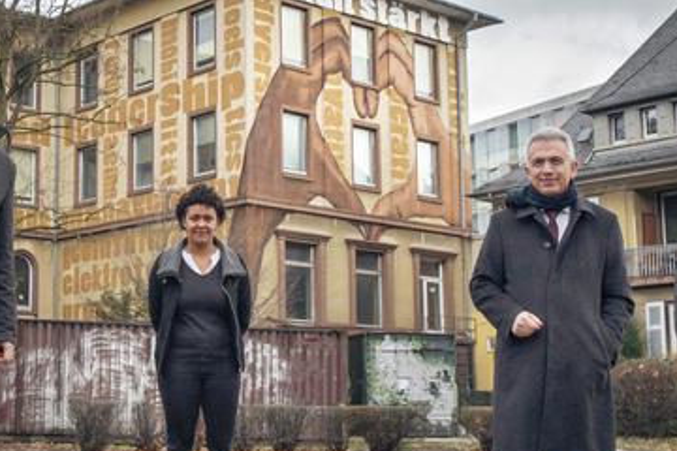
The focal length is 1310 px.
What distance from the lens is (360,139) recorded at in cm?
4183

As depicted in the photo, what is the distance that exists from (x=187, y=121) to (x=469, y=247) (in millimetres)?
10835

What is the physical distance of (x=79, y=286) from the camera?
43070mm

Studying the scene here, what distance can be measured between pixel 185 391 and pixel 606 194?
130ft

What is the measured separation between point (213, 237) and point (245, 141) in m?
30.9

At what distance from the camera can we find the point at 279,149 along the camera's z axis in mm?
39203

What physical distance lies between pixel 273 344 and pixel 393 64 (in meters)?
19.0

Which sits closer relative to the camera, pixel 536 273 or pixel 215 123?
pixel 536 273

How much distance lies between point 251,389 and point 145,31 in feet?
66.9

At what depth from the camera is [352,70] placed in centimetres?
4199

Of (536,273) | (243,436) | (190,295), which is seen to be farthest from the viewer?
(243,436)

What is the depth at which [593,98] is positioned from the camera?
47.0 m

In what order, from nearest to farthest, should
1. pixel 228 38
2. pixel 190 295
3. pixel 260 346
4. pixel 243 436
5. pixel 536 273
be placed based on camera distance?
pixel 536 273, pixel 190 295, pixel 243 436, pixel 260 346, pixel 228 38

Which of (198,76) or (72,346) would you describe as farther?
(198,76)

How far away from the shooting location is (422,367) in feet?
89.3

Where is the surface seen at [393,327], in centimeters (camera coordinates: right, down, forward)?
(176, 326, 4155)

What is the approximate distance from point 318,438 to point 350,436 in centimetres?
54

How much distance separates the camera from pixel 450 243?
144ft

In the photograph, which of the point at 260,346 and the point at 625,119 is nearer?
the point at 260,346

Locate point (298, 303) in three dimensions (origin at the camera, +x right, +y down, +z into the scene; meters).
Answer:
(-1.23, 2.36, 39.54)

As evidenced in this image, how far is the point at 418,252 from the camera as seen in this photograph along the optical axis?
4279 centimetres

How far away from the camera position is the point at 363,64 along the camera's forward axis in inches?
1669

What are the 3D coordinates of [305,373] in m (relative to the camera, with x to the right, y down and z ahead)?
(-0.67, 3.00, 26.49)
